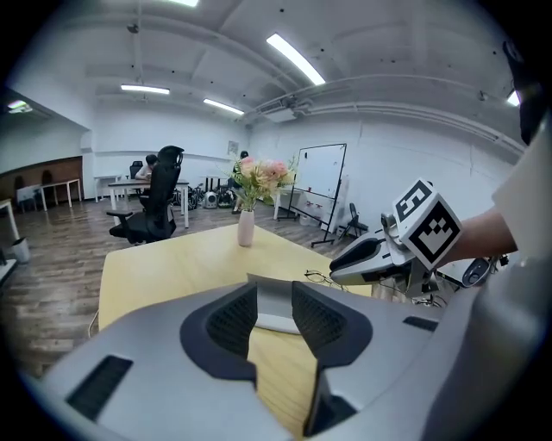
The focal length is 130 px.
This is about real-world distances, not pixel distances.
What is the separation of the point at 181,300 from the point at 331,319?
0.094 m

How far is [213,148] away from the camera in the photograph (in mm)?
4230

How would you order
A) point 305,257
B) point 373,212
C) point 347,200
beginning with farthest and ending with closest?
point 347,200 → point 373,212 → point 305,257

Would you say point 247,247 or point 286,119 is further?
point 286,119

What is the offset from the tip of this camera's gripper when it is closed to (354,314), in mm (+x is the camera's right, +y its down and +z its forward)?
(34, -2, -55)

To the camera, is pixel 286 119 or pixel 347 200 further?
pixel 286 119

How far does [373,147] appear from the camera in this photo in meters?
2.319

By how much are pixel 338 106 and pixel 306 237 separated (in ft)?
10.061

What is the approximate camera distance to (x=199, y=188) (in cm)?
368.7

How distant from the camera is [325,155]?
7.156 ft

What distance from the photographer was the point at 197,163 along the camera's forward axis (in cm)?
404.0

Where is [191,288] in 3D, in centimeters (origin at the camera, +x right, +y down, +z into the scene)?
(-18.9, 15.9, 24.7)

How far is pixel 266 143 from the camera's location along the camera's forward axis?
4498mm

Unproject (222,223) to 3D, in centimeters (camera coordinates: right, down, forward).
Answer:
(-103.8, 9.2, 248.8)

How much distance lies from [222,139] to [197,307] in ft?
18.532

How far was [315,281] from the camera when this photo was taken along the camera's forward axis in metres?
0.338

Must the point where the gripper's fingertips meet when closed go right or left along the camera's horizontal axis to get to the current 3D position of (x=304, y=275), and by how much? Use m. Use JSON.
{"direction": "right", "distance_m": 0.075}

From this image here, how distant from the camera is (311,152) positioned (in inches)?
97.34

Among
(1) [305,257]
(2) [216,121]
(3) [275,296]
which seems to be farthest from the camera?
(2) [216,121]

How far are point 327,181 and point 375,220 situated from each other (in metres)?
1.444

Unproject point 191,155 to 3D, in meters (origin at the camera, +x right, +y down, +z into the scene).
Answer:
(-2.872, -2.189, 3.811)

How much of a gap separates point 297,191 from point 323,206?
77.8cm

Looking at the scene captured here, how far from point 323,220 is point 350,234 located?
28.88 inches

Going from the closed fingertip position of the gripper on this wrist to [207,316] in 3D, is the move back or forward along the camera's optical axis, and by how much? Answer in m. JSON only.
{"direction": "back", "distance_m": 0.055}

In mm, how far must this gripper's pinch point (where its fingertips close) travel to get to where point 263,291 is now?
192

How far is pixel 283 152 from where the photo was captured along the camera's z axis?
13.221 feet

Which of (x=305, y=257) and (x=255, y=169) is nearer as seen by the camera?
(x=255, y=169)
